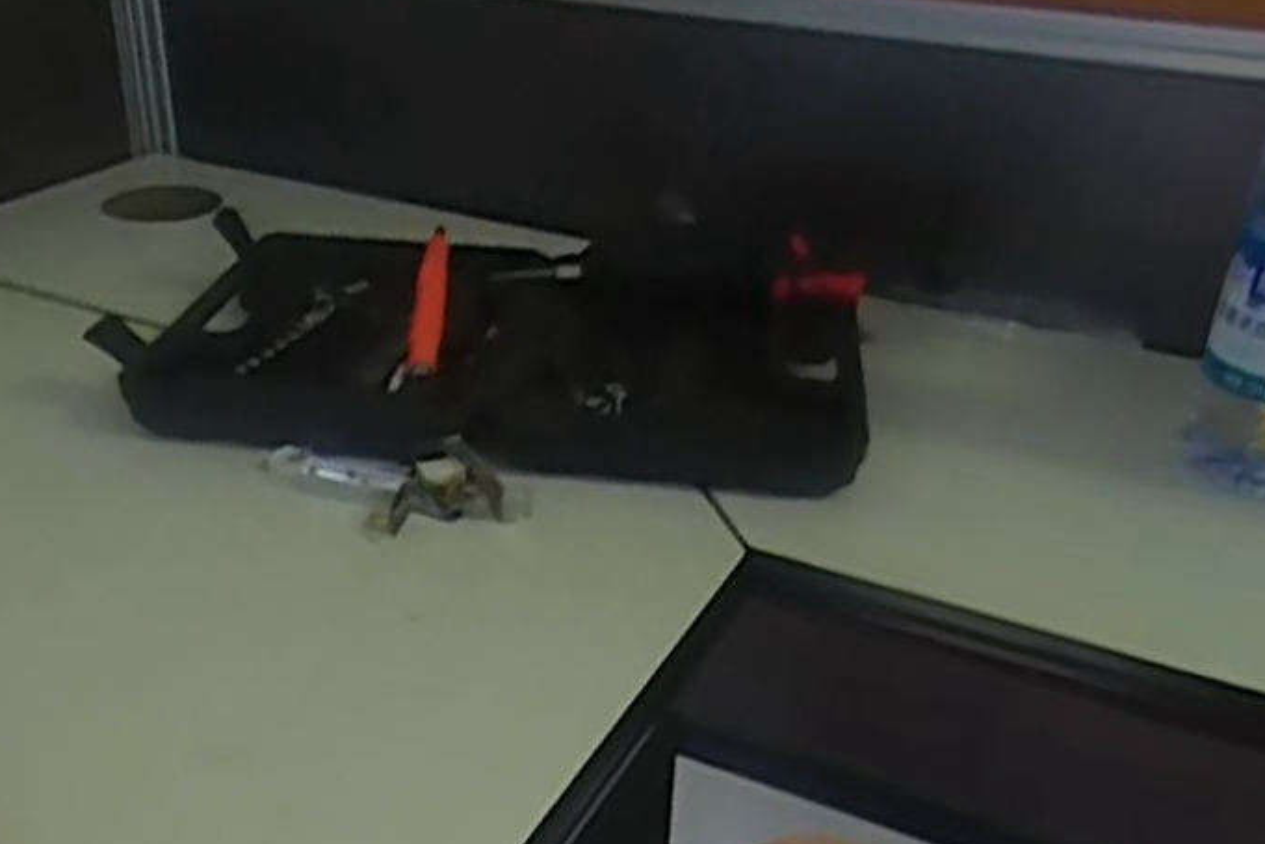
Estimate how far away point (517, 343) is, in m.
0.631
